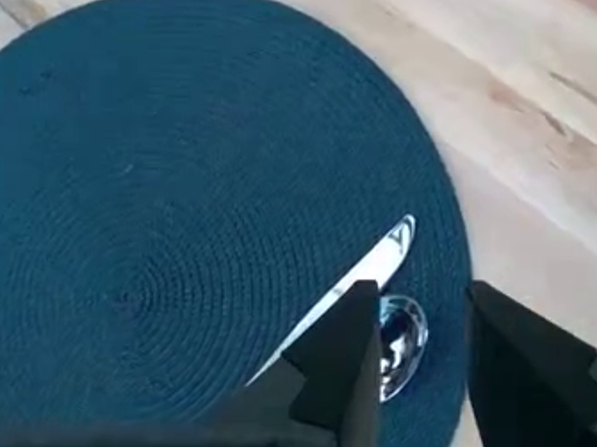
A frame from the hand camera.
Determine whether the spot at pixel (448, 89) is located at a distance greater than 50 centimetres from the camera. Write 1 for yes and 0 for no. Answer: 0
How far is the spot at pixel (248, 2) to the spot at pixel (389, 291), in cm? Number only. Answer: 19.1
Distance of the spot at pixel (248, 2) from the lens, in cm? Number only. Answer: 34.7
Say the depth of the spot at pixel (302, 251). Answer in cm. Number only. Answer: 31.0
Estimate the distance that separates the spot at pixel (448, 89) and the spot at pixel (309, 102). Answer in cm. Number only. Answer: 7.7
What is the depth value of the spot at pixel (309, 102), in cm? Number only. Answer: 32.4
